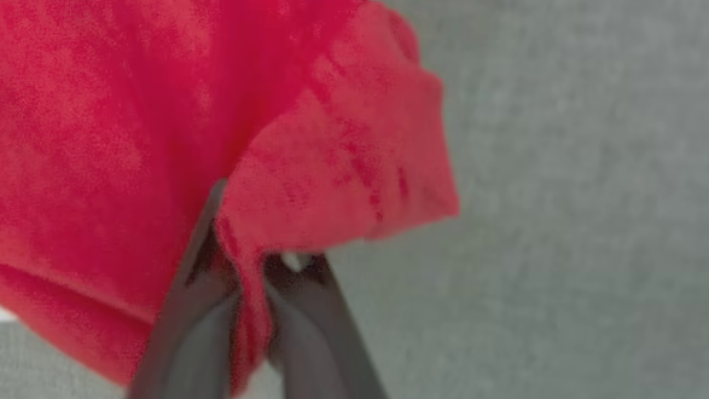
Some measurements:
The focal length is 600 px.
what depth is the spot at (697, 62) at
a. 23 cm
b. 13 cm

b

Range to the spot at (370, 53)?
a. 5 cm
b. 11 cm

b

Tell me how far into the scene the spot at (489, 15) sits, measured from the camera.
a. 12 cm
b. 6 cm

a

Given the spot at (571, 393) and the spot at (144, 17), return the one farther from the camera.
a. the spot at (144, 17)
b. the spot at (571, 393)

b

Camera-to-spot at (639, 67) range?
a. 13 cm
b. 34 cm
c. 21 cm

a

Where along the depth axis is the spot at (523, 63), counting from the camera?
a. 13 cm
b. 23 cm

a

